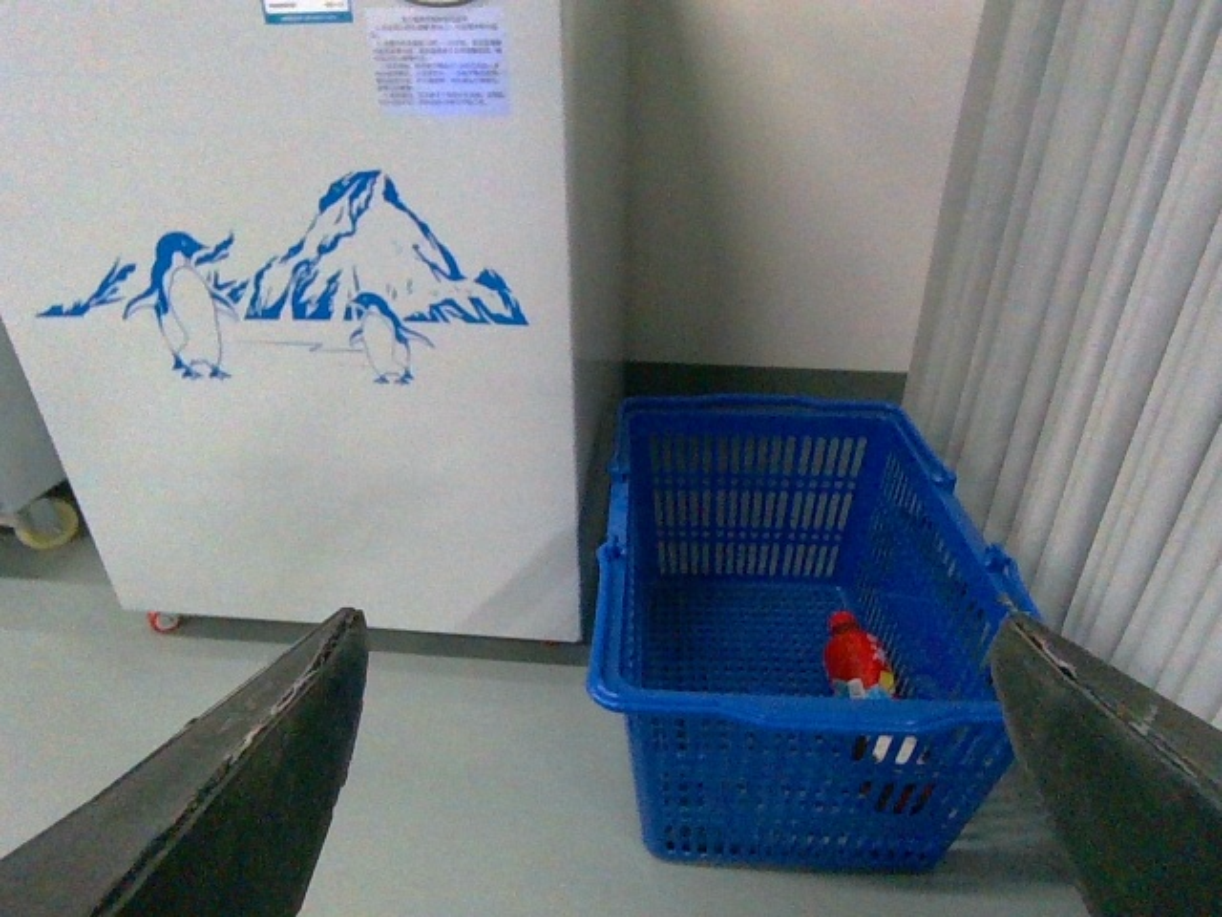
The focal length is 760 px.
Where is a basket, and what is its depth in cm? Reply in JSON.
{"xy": [762, 767], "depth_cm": 57.6}
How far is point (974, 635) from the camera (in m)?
0.604
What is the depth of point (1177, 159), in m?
0.510
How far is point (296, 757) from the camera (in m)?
0.081
